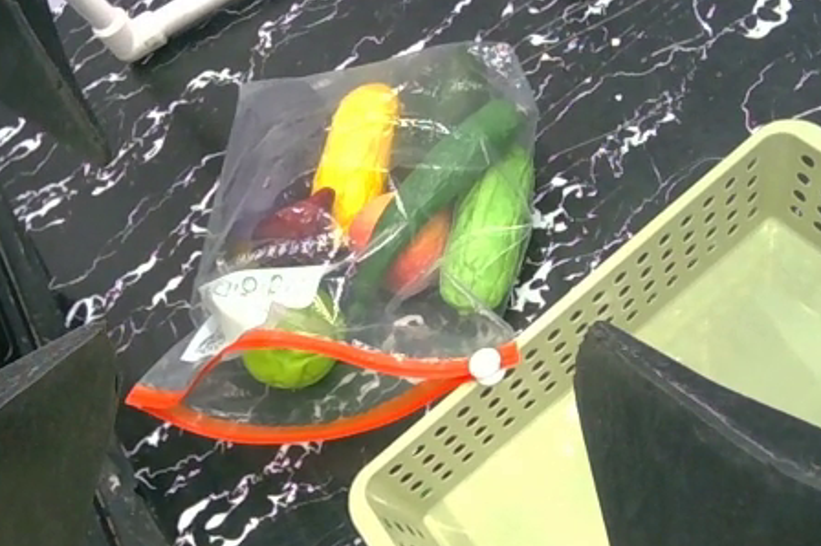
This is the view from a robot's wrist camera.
Prompt: To carry the red-orange tomato seen at (409, 275) over to the green round fruit seen at (281, 376), should the arm head toward the right side of the frame?
Response: No.

Prompt: Turn the image a quarter turn counterclockwise. Which of the red-orange tomato seen at (409, 275) or the green round fruit seen at (281, 376) would then be further left?
Response: The red-orange tomato.

Prompt: If the robot grabbed the green round fruit seen at (281, 376) when it meant to grab the red-orange tomato seen at (409, 275), did it err to the left or right?
Response: Left.

